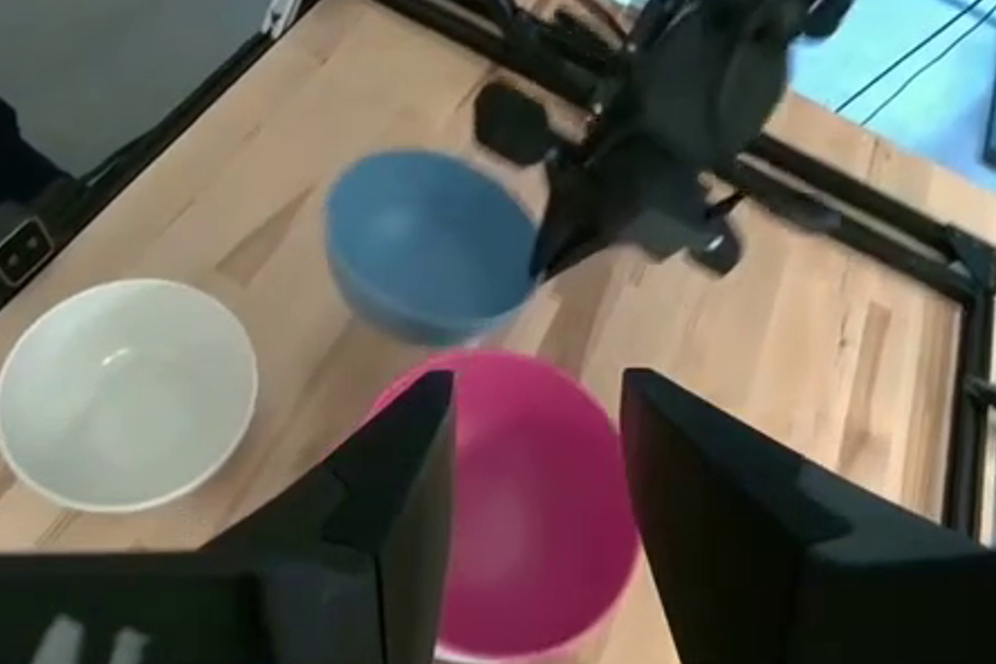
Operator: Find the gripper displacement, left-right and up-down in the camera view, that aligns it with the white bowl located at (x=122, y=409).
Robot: 24.4 cm left, then 19.5 cm down.
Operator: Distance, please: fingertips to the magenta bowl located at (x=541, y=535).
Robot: 28.7 cm.
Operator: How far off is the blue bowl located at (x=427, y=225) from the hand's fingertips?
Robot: 40.2 cm.
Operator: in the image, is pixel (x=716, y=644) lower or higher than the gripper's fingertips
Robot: Lower.
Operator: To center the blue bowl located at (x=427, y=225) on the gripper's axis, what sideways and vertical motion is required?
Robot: 4.5 cm left, then 9.0 cm down.
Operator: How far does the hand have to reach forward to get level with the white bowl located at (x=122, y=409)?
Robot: 31.8 cm.
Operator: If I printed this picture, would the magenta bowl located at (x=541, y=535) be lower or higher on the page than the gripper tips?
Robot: Lower.
